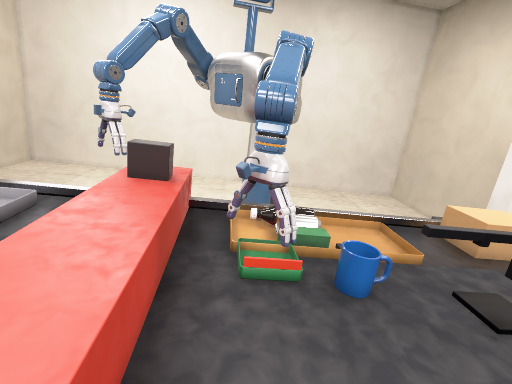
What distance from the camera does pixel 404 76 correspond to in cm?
449.8

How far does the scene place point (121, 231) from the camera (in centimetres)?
42.6

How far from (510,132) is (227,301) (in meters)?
3.913

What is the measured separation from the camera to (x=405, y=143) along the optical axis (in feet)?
15.824

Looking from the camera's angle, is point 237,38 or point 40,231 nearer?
point 40,231

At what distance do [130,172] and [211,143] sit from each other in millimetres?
3913

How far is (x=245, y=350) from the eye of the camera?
15.64 inches

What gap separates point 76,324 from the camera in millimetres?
249

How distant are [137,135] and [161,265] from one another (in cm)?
433.3

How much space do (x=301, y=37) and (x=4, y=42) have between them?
4.716m

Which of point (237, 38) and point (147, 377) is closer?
point (147, 377)

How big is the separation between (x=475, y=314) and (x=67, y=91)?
5.072 meters

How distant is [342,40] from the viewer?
425.6 cm

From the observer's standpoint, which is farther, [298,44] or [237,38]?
[237,38]

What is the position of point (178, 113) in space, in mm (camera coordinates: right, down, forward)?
(-1198, -1213, 4339)

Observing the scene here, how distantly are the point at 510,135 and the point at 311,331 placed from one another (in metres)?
3.838

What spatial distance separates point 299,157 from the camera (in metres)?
4.723

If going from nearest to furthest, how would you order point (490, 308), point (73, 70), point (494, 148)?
1. point (490, 308)
2. point (494, 148)
3. point (73, 70)

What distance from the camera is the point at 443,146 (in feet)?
13.060

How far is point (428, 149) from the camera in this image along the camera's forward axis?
167.99 inches

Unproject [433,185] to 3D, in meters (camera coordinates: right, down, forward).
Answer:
(2.590, -0.095, 4.096)

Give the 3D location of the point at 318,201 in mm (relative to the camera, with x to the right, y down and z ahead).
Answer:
(934, 142, 4195)

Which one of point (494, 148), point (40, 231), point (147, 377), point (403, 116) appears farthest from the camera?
point (403, 116)
